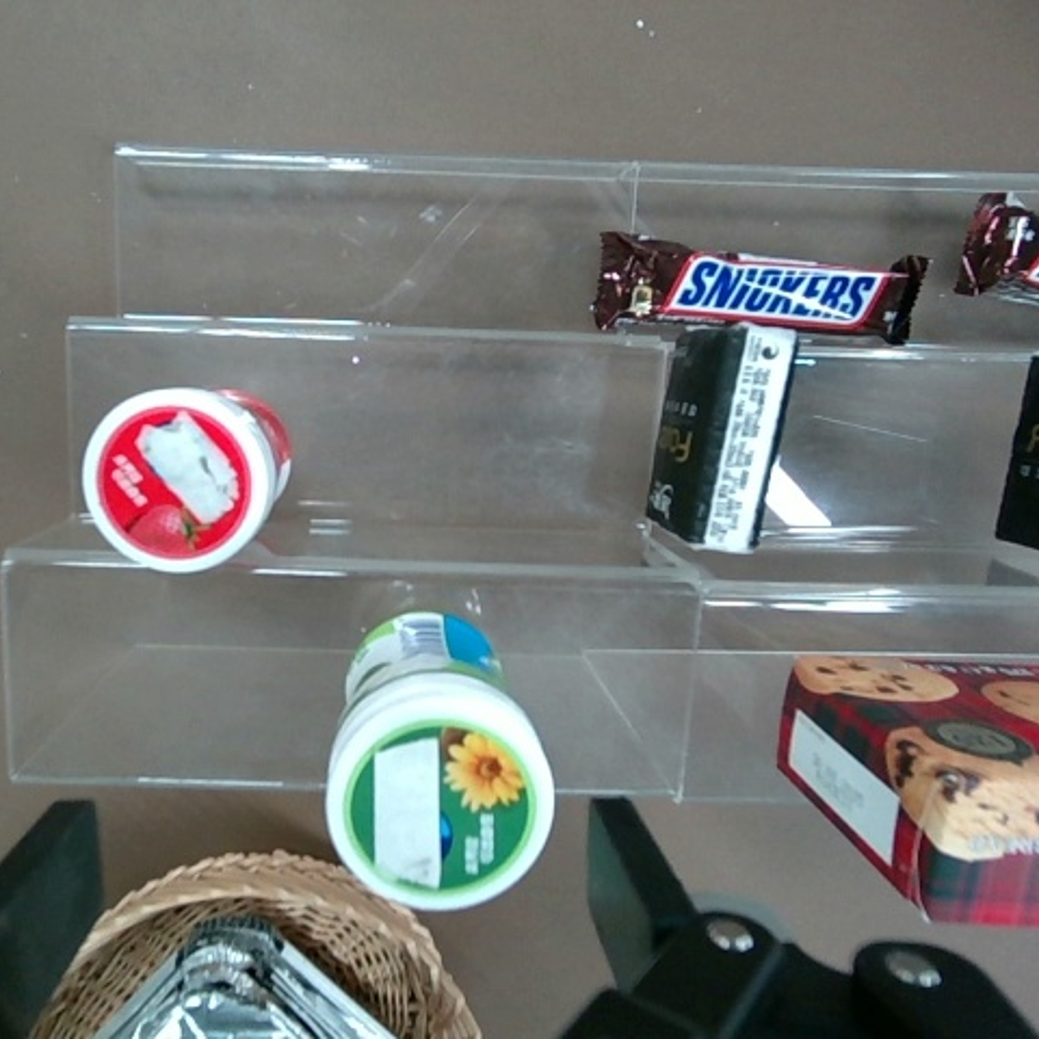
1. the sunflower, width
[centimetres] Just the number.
1.4
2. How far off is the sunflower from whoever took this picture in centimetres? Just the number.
19.6
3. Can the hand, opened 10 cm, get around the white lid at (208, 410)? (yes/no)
Yes
